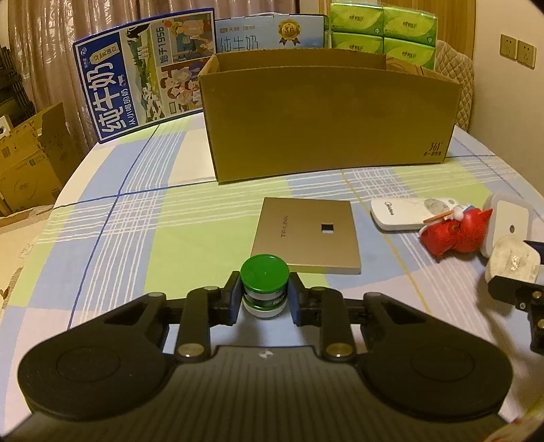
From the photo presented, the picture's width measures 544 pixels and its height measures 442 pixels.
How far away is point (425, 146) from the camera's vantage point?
28.7 cm

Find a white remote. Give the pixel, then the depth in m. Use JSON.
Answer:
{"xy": [404, 214], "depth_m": 0.216}

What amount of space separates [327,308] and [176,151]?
347mm

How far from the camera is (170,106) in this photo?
45.4cm

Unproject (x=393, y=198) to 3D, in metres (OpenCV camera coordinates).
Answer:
(0.130, -0.017, 0.235)

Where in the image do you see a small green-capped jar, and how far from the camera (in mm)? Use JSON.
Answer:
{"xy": [264, 278], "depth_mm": 141}

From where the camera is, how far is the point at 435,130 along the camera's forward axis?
0.270 meters

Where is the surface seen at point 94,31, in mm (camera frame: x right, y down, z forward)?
(-978, -1055, 899)

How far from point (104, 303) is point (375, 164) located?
0.336 m

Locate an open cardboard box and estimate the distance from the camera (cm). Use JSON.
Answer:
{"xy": [326, 115], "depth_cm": 24.8}

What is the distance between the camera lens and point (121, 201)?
0.280 metres

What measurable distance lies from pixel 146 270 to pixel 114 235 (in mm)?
71

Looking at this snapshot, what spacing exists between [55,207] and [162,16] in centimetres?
37.6

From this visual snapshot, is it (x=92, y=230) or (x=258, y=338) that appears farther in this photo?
(x=92, y=230)

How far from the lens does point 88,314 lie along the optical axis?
0.162 m

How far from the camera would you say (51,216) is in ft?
0.873

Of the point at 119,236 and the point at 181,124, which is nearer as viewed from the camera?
the point at 119,236

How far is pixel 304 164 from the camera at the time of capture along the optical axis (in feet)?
0.951

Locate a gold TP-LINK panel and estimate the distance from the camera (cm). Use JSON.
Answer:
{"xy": [307, 234], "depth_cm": 21.3}

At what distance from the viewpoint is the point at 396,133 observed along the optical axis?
0.889ft
